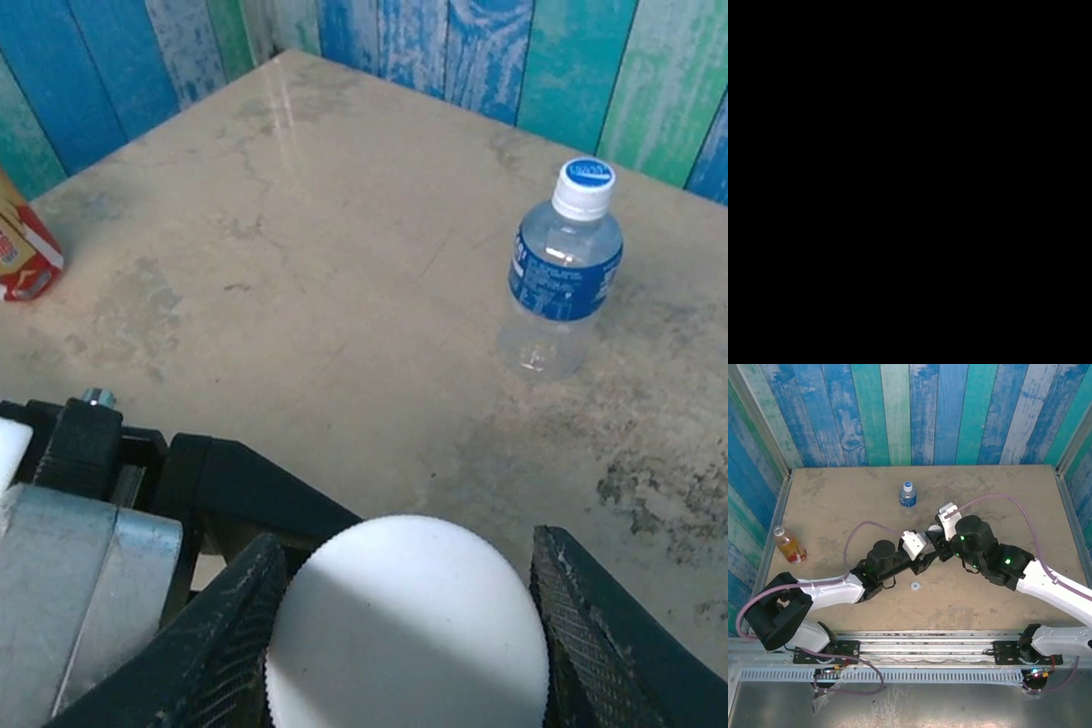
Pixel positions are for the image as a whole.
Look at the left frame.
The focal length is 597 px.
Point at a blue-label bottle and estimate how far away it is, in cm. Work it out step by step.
Location: (564, 270)
Edges: (513, 250), (610, 285)
Span in pixels = √((610 − 513)² + (285 − 250)²) = 103 px
Actual span ≈ 6.1 cm
Distance from the camera = focal length × actual span / span in pixels = 597 × 6.1 / 103 = 35.4 cm
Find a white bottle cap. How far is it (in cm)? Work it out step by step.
Location: (406, 630)
Edges: (277, 621), (539, 621)
Span in pixels = 539 − 277 = 262 px
Actual span ≈ 3.7 cm
Distance from the camera = focal length × actual span / span in pixels = 597 × 3.7 / 262 = 8.4 cm
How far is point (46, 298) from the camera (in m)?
0.501
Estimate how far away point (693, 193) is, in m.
0.570
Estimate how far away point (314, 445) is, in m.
0.407
